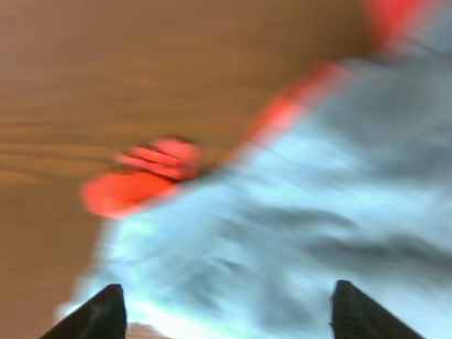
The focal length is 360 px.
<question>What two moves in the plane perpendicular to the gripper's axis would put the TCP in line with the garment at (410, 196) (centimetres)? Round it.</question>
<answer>13 cm to the right, 4 cm down.</answer>
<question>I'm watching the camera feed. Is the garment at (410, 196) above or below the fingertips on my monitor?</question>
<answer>Above.</answer>
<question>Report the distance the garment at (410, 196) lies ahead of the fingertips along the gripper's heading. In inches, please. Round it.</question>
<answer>Around 6 in.</answer>
